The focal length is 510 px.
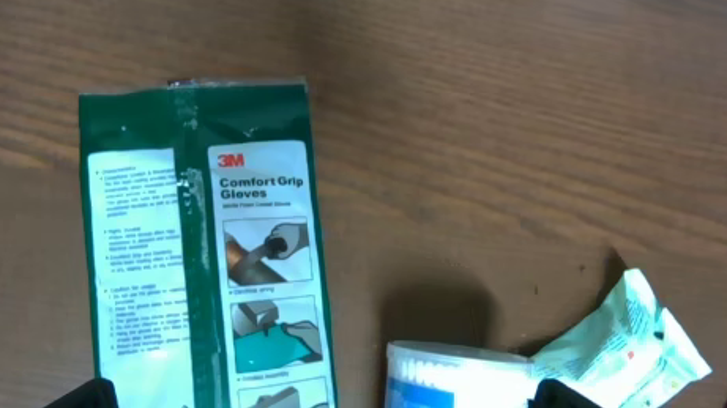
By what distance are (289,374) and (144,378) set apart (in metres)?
0.08

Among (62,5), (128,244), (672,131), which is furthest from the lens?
(672,131)

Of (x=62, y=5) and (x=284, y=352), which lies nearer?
(x=284, y=352)

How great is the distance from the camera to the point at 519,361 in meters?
0.27

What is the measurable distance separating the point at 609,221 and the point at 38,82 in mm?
386

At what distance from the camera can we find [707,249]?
1.275ft

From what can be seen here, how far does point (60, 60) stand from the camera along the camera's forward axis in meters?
0.30

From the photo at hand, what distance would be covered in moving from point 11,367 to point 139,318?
0.07 meters

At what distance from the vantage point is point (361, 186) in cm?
33.4

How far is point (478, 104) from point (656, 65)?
0.501ft

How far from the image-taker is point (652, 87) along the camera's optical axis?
40.4 centimetres

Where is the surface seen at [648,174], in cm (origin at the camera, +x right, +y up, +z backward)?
(20.6, 2.1, -38.8)

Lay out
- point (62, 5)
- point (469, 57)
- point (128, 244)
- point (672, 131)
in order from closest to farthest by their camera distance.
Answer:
1. point (128, 244)
2. point (62, 5)
3. point (469, 57)
4. point (672, 131)

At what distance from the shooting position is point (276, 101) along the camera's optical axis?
328 mm

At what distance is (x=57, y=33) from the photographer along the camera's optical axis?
0.30m

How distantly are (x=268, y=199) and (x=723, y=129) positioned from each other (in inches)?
13.82

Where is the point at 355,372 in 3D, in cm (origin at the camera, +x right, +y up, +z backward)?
(-0.5, -10.3, -31.0)

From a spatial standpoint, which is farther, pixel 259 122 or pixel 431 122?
pixel 431 122

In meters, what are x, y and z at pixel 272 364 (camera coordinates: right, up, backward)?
(-0.052, -0.090, -0.281)

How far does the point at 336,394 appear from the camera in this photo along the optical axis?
0.972ft

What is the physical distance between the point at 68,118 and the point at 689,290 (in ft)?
1.42

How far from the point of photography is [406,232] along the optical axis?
1.100 ft

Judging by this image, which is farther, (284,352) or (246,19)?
(246,19)
